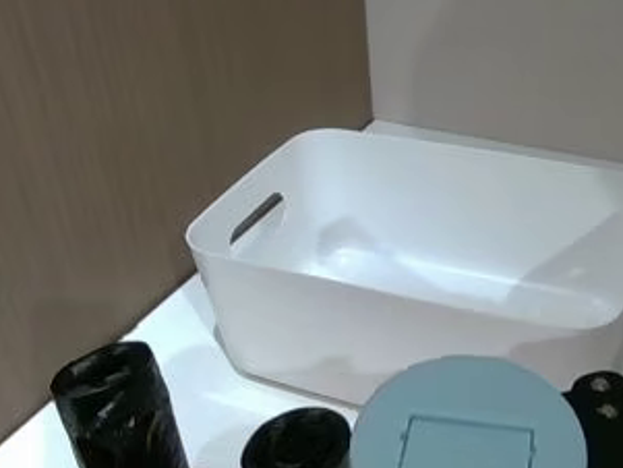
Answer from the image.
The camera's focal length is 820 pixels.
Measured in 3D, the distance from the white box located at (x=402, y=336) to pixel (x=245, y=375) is 163mm.
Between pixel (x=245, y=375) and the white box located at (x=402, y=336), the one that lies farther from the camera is pixel (x=245, y=375).
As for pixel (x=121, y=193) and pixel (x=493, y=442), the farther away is pixel (x=121, y=193).
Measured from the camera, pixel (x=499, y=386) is 180mm away.
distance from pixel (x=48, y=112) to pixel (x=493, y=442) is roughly 467mm
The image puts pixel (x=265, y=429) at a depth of 348mm.
